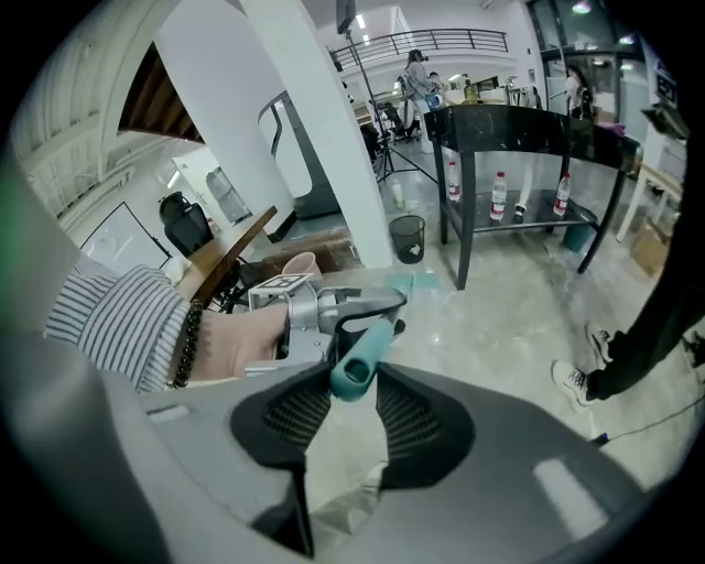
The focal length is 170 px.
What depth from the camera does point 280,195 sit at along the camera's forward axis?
137.9 centimetres

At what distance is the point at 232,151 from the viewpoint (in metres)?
0.928

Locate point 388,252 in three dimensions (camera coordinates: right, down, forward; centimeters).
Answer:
(23.5, -19.3, 112.0)

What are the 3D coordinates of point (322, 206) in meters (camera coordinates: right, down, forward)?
(-0.280, -0.653, 1.373)

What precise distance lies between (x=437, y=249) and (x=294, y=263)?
3.565 feet

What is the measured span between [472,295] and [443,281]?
0.192 m

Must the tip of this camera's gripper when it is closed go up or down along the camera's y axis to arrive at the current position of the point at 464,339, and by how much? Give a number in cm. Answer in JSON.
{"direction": "down", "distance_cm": 23.3}

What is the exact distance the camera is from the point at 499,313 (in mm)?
694

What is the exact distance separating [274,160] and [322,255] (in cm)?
95.4

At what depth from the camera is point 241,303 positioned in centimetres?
137.6

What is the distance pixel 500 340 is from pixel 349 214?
1.053 m

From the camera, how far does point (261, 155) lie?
110.3 cm

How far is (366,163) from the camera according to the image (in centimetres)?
76.2

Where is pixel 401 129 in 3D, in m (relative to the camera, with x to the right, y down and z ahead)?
(1.336, -4.272, 3.624)

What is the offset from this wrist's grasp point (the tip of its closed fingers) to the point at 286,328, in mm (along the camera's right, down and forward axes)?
(-60, -5, 50)

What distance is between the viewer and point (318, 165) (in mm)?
1092

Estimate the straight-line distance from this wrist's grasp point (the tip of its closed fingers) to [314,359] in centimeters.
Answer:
3.6

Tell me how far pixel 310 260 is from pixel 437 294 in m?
0.903

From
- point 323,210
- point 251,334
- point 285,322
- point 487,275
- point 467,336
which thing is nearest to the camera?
point 251,334

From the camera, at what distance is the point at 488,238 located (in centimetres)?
102.8

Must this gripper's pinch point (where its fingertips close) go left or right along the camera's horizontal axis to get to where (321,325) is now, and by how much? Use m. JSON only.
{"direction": "left", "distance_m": 0.031}

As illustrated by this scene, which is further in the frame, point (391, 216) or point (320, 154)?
point (391, 216)

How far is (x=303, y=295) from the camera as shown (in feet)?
0.558

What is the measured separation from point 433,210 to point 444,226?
13.5 cm

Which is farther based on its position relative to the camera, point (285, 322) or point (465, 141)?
point (465, 141)

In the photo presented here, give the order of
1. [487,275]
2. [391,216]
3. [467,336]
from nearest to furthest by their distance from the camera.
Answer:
[467,336] → [487,275] → [391,216]

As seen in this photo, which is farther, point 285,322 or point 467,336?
point 467,336
